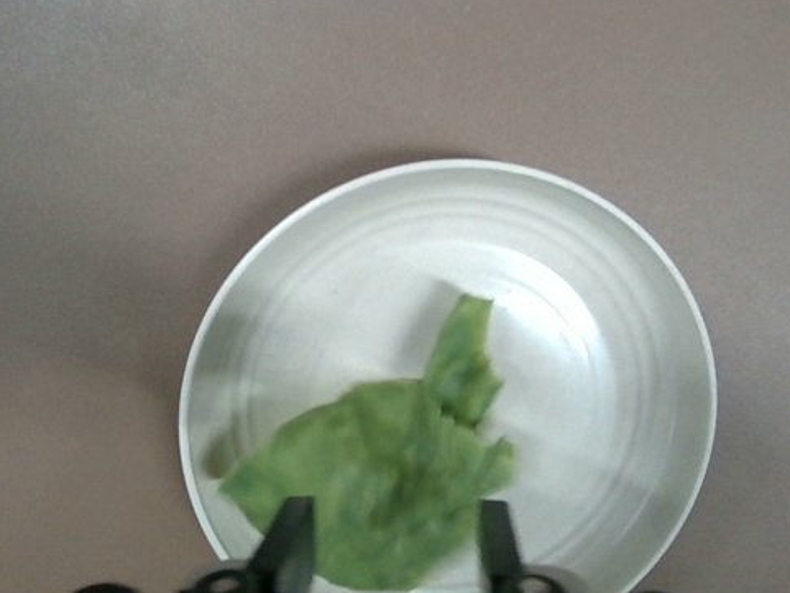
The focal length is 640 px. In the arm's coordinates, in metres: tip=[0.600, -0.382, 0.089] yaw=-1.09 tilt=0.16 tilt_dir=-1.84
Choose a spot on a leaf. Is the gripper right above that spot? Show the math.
Leaf: at (373, 478)
Where the gripper would land: (384, 454)
Offset right in the image: about -0.004 m
Offset up in the image: about -0.008 m
Image right, in the arm's axes = (cos(yaw), sin(yaw)) = (cos(-1.09), sin(-1.09)) = (0.462, -0.887)
Image up, in the arm's axes = (-sin(yaw), cos(yaw)) = (0.887, 0.462)
Move = offset right * image right + offset up * image up = -0.004 * (0.462, -0.887) + (-0.008) * (0.887, 0.462) = (-0.009, 0.000) m
New position = tip + move = (0.600, -0.382) + (-0.009, 0.000) = (0.591, -0.382) m
Distance to move = sqrt((-0.009)^2 + 0.000^2) = 0.009 m
Lined up (within 0.02 m)? 0.009 < 0.02, so yes
